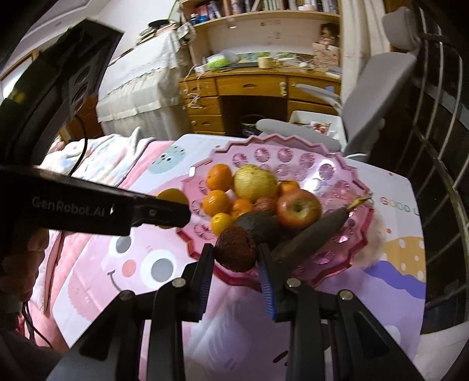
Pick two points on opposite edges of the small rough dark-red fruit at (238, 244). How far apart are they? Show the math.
Actual size ≈ 2.9 cm
Edges: (229, 270), (244, 229)
Size in pixels = √((244 - 229)² + (270 - 229)²) = 44 px
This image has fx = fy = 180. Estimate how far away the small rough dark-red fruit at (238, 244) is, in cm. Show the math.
Distance = focal length × actual size / size in pixels = 180 × 2.9 / 44 = 11.9 cm
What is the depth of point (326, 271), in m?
0.154
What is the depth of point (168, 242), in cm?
28.2
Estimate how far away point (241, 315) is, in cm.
19.5
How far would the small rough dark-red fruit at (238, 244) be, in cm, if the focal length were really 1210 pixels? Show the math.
Distance = focal length × actual size / size in pixels = 1210 × 2.9 / 44 = 79.8 cm
